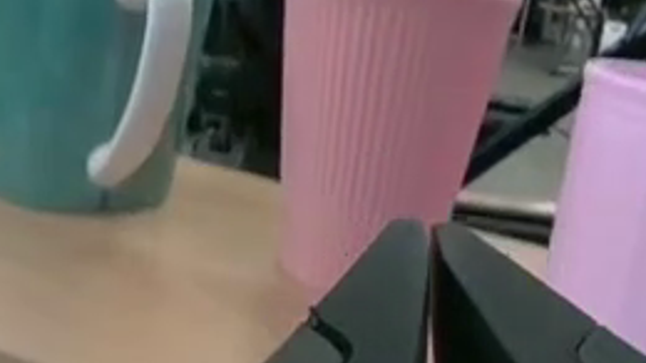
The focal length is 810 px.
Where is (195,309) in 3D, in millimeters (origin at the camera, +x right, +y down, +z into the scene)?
(-40, 40, 261)

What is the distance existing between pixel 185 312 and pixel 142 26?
0.11 metres

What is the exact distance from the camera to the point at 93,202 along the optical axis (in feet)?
1.06

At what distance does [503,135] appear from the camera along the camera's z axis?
0.81 metres

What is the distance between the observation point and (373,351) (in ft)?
0.23

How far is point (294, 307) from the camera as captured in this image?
0.896 feet

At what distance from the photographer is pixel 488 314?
0.256ft

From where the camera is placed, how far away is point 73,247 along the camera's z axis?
293mm

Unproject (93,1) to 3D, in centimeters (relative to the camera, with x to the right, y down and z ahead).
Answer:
(-8.4, -6.6, 29.5)

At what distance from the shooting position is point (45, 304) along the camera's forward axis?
0.25 m

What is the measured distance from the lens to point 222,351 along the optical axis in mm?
236

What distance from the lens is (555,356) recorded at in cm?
6.9

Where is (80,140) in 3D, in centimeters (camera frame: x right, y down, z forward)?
(-9.3, -1.6, 31.3)
